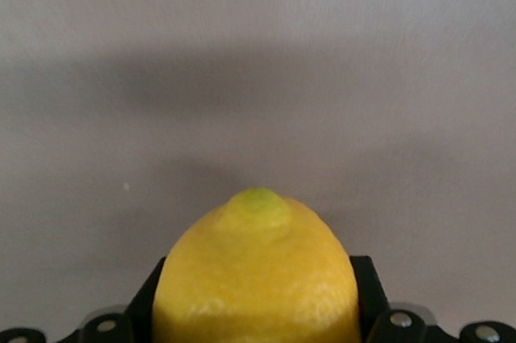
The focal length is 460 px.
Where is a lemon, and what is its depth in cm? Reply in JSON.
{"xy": [258, 296], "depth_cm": 11.5}
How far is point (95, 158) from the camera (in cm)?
20.7
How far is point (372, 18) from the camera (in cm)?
19.2
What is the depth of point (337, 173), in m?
0.205
